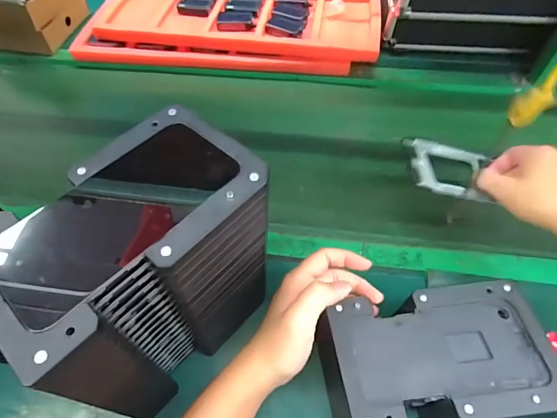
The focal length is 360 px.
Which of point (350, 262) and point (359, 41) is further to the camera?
point (359, 41)

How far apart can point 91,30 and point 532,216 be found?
2.637 ft

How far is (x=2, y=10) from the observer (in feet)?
2.19

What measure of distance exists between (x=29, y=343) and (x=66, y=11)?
33.17 inches

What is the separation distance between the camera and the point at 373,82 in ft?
2.31

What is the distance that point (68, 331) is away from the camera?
18.0 centimetres

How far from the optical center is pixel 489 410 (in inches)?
11.99

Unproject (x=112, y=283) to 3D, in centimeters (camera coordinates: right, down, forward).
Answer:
(-9.9, 4.4, 20.6)

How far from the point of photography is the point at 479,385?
0.32 metres

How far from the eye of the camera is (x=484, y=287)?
0.36m

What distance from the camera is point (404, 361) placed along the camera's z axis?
32.8 cm

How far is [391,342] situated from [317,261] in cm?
9.7

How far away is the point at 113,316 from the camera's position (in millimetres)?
226

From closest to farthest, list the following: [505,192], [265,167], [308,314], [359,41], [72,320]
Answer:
[72,320] < [265,167] < [308,314] < [505,192] < [359,41]

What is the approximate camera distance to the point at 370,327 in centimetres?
34.1

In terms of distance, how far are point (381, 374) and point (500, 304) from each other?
13.9 centimetres

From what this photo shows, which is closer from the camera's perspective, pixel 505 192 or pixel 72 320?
pixel 72 320

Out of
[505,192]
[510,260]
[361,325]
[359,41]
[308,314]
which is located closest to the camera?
[308,314]

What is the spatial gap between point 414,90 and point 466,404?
0.57 meters

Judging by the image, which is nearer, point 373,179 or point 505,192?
point 505,192

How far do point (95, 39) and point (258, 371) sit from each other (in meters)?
0.72

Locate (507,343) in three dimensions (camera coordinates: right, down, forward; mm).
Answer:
(206, 121, 342)

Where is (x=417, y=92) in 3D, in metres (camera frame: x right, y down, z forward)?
(0.266, -0.225, 0.713)
